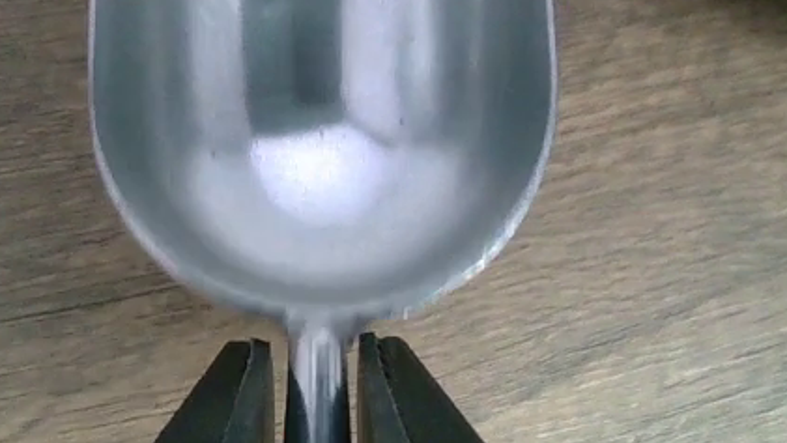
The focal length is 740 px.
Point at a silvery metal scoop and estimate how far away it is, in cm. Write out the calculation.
Position in the image: (324, 34)
Edge pixels: (92, 109), (552, 109)
Size in the image = 552 - 92 = 460 px
True size ~ 7.4 cm
Distance from the camera = focal length * true size / size in the image = 740 * 7.4 / 460 = 11.9 cm
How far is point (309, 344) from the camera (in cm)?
8.7
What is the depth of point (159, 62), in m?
0.12
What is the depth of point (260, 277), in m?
0.10
